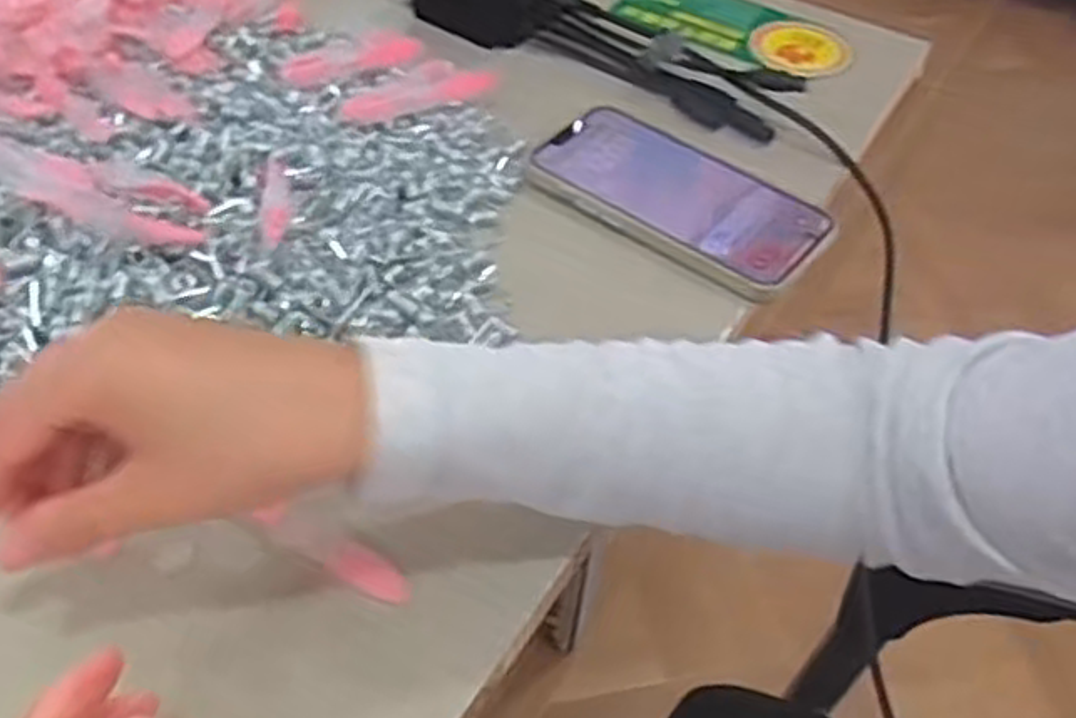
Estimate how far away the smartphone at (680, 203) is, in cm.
52.4
